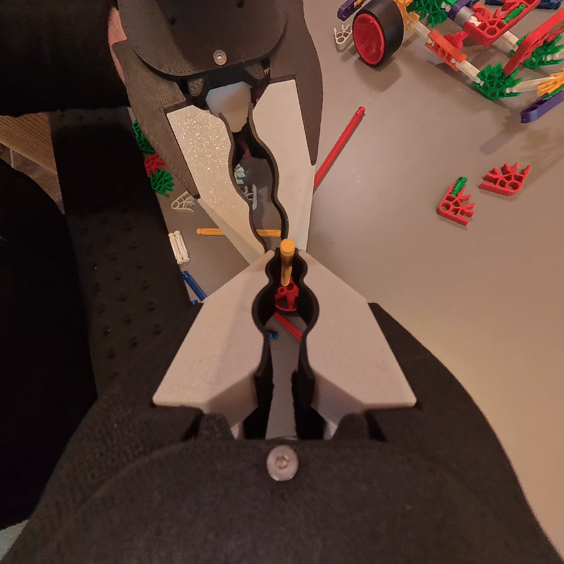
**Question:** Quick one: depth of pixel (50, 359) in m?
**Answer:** 0.220 m

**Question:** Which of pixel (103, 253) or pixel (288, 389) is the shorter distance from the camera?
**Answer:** pixel (288, 389)

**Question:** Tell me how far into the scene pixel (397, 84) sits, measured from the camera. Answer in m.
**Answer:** 0.236 m

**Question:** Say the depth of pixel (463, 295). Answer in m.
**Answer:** 0.188 m

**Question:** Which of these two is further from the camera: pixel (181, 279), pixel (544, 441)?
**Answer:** pixel (181, 279)

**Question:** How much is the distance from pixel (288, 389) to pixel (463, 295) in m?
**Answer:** 0.143 m

